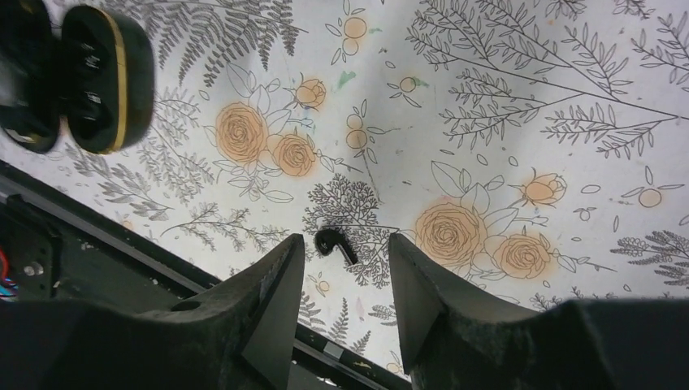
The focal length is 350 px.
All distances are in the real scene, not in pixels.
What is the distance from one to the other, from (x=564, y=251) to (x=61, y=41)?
241mm

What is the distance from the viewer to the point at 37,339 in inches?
1.24

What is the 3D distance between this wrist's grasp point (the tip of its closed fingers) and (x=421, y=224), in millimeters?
74

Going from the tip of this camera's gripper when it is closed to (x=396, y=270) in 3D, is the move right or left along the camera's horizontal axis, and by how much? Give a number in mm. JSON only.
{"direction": "right", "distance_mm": 18}

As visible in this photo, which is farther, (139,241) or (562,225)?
(139,241)

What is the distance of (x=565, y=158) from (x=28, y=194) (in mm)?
431

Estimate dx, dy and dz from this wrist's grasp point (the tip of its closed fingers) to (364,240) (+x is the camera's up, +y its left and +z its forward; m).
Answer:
(-0.008, -0.011, 0.073)

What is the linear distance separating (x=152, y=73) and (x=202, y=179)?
0.381 feet

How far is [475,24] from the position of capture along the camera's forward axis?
6.89 inches

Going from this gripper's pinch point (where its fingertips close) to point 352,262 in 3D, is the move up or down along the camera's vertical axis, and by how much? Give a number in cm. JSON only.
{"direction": "down", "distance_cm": 2.2}

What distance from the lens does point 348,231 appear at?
0.738ft

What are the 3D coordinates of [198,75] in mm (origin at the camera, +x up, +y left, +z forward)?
(82, 99, 231)

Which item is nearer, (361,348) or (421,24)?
(421,24)

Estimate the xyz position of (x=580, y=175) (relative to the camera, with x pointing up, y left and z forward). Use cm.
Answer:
(1.2, -11.8, 17.7)

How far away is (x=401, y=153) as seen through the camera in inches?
7.97

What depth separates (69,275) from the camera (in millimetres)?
324

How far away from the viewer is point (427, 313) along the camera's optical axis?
7.7cm

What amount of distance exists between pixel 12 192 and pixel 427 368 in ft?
1.375

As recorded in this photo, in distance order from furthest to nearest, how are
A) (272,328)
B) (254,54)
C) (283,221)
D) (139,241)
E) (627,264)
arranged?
(139,241)
(283,221)
(254,54)
(627,264)
(272,328)

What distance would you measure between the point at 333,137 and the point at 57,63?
131 millimetres

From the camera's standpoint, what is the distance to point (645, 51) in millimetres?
157

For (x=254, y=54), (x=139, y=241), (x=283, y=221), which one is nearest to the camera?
(x=254, y=54)

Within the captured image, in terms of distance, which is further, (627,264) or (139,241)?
(139,241)

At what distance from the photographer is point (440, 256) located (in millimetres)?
210

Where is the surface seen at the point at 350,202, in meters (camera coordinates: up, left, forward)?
(-0.002, -0.002, 0.219)

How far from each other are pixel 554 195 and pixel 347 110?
0.122m

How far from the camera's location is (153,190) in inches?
10.54
